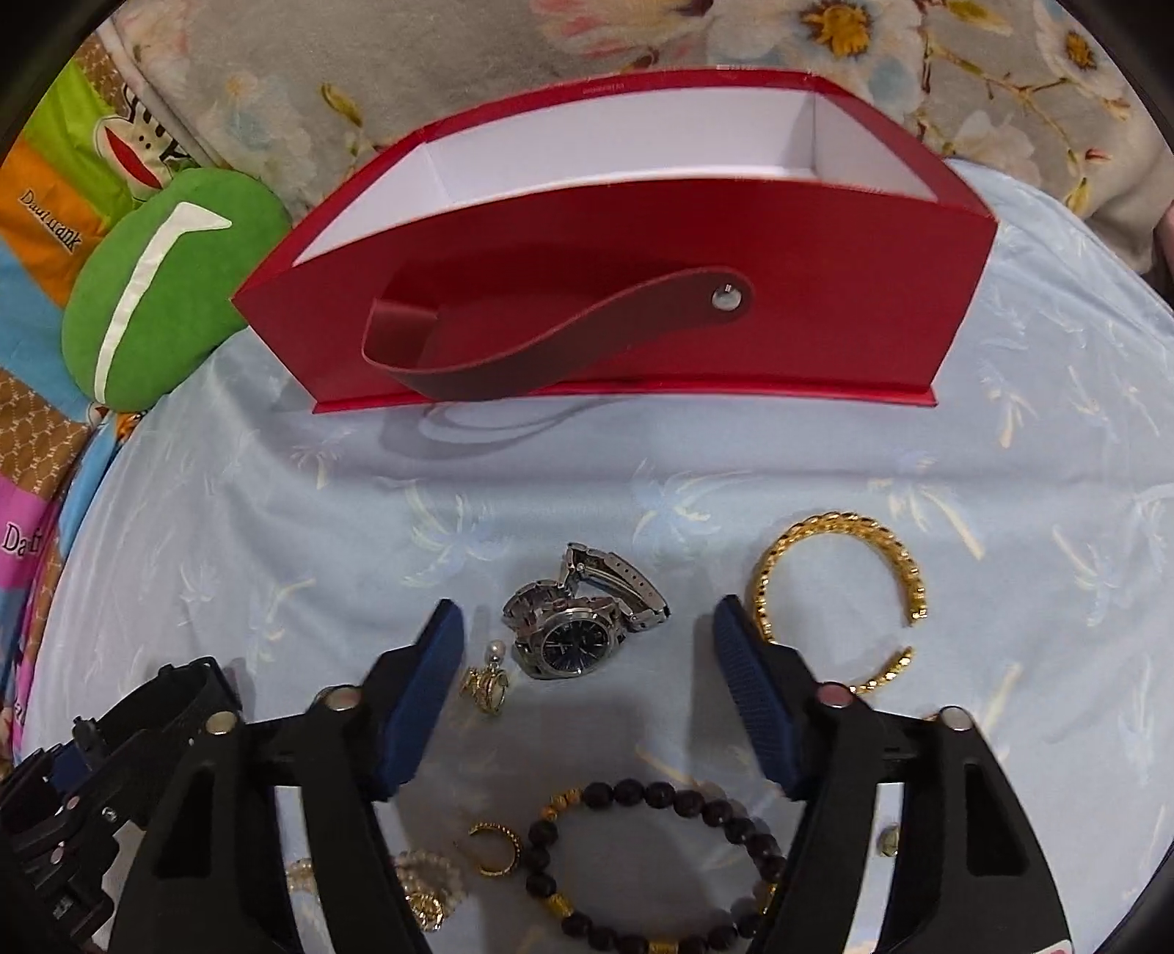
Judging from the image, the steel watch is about 4 cm long.
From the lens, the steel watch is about 12 cm away.
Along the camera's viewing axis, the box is 13 cm out.
